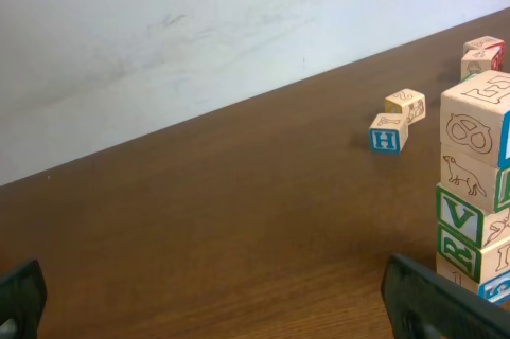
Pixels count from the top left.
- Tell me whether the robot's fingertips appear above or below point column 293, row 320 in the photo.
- Above.
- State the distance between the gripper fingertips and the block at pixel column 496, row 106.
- Roughly 5.5 in.
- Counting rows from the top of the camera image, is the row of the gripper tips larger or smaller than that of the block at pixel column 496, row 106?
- Larger.
